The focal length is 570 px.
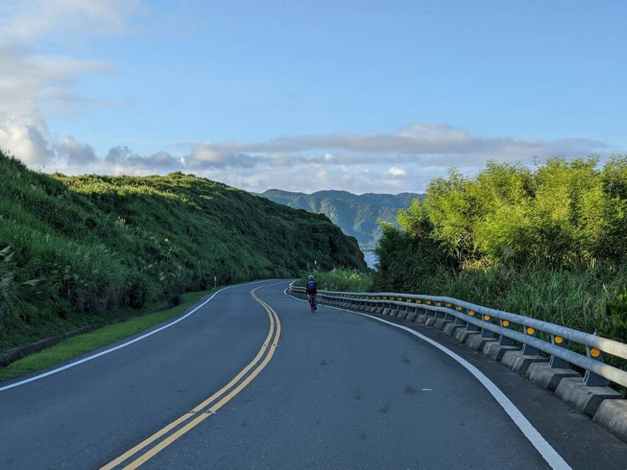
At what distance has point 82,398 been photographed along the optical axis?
8203 millimetres

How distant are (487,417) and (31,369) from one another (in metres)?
8.63

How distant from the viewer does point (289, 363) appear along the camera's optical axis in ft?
35.2

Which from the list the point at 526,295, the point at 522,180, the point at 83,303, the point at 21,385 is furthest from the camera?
the point at 522,180

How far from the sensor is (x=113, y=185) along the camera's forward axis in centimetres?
7800

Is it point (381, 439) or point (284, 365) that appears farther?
point (284, 365)

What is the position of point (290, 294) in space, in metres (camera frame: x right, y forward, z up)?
(-2.07, 51.25, -5.32)

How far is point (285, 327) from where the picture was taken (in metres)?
18.2

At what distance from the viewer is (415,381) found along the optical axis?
8.77 metres

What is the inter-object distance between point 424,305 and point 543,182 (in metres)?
12.5

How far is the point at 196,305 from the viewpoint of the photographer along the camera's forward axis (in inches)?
1315

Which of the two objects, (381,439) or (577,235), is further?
(577,235)

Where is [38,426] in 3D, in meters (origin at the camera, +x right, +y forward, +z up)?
(-3.21, 6.65, -2.24)

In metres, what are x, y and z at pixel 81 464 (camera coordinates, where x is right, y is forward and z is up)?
(-2.16, 5.30, -2.14)

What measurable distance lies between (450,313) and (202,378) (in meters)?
7.78

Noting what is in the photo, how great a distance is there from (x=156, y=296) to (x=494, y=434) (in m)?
27.2

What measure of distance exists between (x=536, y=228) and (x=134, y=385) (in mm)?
17044

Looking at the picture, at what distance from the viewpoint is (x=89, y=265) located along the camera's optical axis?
21344 millimetres

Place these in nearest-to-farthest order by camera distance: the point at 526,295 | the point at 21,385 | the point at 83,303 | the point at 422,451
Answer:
the point at 422,451 < the point at 21,385 < the point at 526,295 < the point at 83,303

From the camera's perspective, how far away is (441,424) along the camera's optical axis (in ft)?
20.9

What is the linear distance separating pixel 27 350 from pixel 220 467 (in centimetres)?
1027

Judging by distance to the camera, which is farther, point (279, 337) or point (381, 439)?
point (279, 337)

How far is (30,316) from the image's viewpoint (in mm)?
15555
